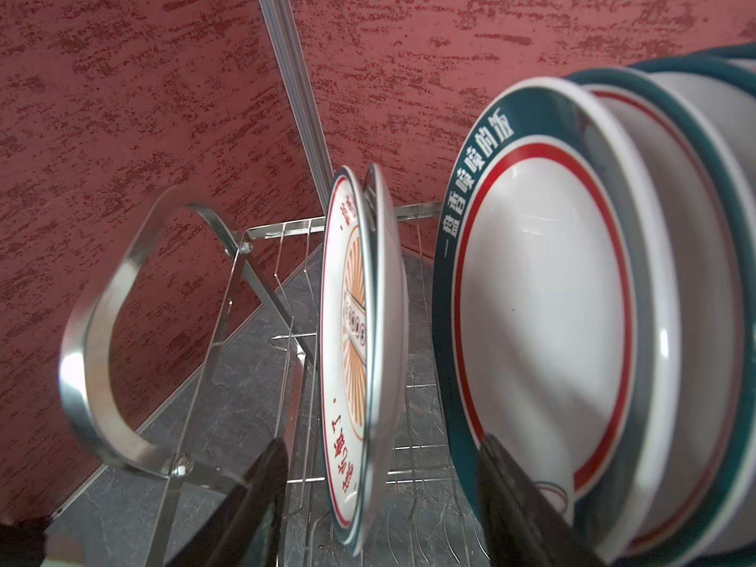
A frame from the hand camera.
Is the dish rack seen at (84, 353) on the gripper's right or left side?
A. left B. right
A. left
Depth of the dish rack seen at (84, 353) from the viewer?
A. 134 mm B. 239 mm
A. 134 mm
